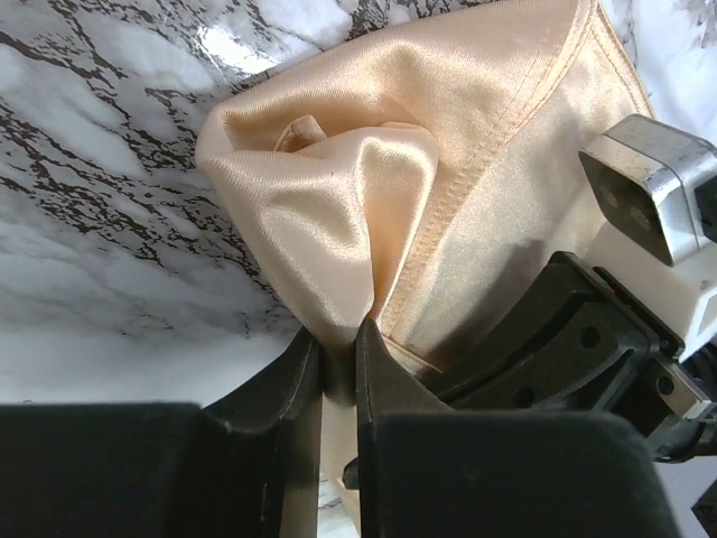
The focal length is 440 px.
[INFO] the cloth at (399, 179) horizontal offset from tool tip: 0.018 meters right
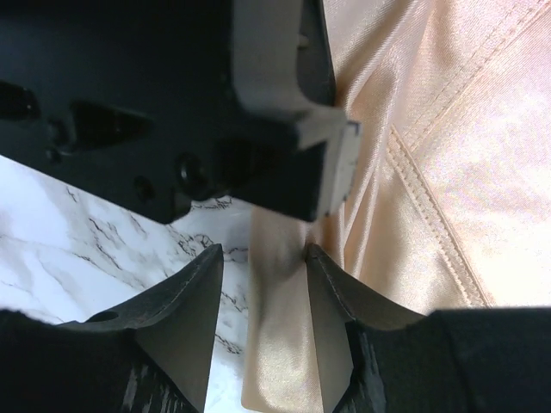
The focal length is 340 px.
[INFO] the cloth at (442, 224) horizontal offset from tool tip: 0.077 meters right
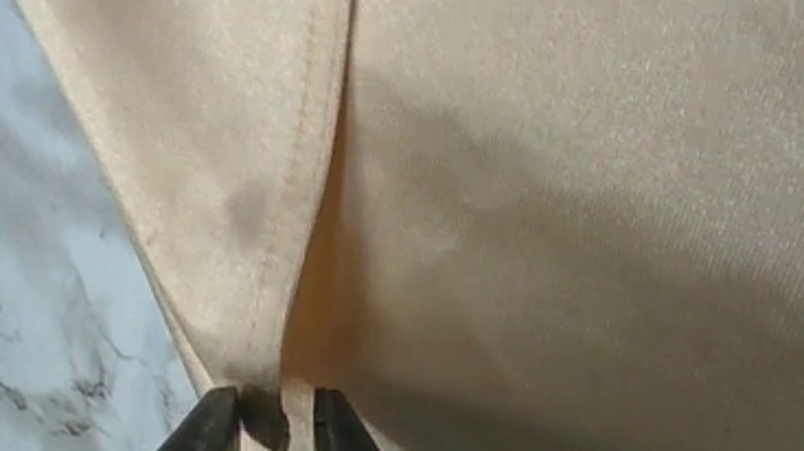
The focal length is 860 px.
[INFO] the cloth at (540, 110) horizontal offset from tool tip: 0.036 meters right
